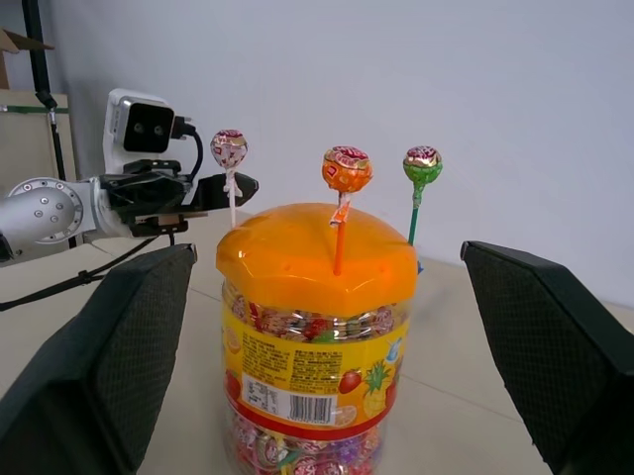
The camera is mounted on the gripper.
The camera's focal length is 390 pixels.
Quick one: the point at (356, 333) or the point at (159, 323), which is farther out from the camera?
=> the point at (356, 333)
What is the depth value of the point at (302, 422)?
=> 23.8 cm
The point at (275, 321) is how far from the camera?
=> 21.5 cm
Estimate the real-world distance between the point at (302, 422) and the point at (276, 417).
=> 1.6 cm
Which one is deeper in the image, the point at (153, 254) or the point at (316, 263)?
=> the point at (316, 263)
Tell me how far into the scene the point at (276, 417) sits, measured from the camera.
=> 23.8 cm
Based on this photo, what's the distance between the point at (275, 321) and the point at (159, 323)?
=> 14.2 cm
